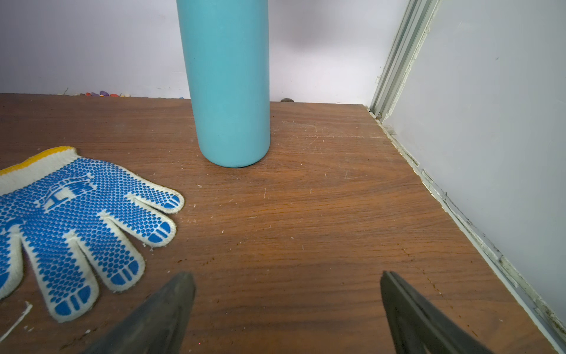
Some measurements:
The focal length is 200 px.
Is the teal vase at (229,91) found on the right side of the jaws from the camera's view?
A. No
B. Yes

A

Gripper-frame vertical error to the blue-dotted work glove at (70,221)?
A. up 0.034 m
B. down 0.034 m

B

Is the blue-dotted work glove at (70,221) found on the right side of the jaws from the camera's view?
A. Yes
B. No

B

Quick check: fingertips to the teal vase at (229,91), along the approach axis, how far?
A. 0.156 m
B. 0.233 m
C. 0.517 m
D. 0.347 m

A

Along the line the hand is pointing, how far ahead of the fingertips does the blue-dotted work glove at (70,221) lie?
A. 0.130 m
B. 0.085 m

B

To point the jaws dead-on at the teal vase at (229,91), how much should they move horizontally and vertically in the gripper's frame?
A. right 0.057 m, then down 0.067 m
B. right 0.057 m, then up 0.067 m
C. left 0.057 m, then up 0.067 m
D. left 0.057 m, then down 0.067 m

C

